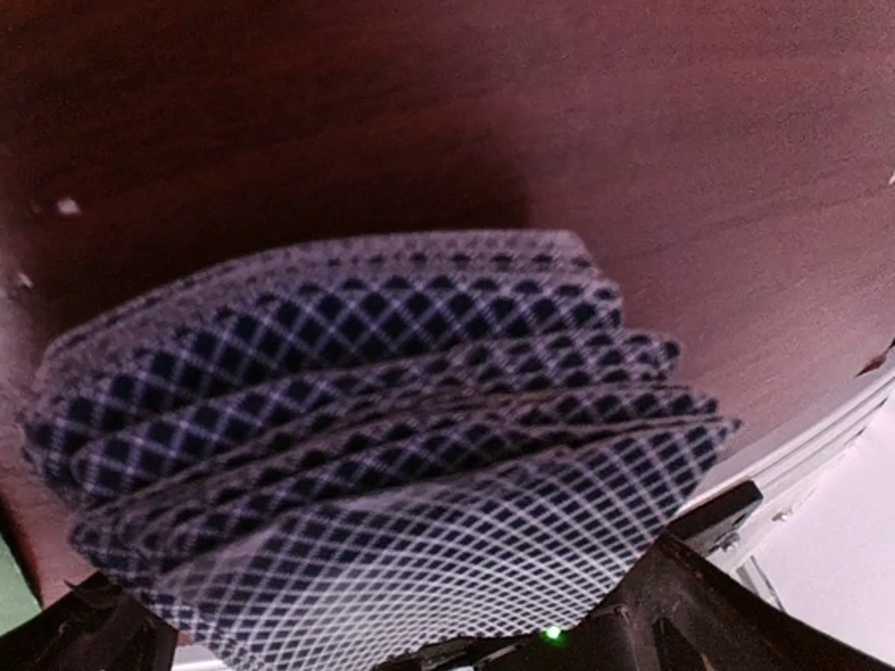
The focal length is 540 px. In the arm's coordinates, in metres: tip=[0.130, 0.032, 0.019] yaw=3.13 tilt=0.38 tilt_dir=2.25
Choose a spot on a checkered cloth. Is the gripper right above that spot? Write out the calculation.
Checkered cloth: pixel (345, 455)
Spot straight below the gripper: (385, 515)
Error right in the picture ≈ -0.007 m
Error up in the picture ≈ 0.060 m
Picture right, in the arm's axes = (cos(yaw), sin(yaw)) = (cos(3.13), sin(3.13)) = (-1.000, 0.012)
Picture up, in the arm's axes = (-sin(yaw), cos(yaw)) = (-0.012, -1.000)
Move = error right * picture right + error up * picture up = -0.007 * (-1.000, 0.012) + 0.060 * (-0.012, -1.000) = (0.006, -0.060) m
New position = tip + move = (0.130, 0.032) + (0.006, -0.060) = (0.136, -0.028) m
Distance to move = sqrt(0.006^2 + (-0.060)^2) = 0.060 m
Lined up (within 0.02 m)? 0.060 >= 0.02, so no
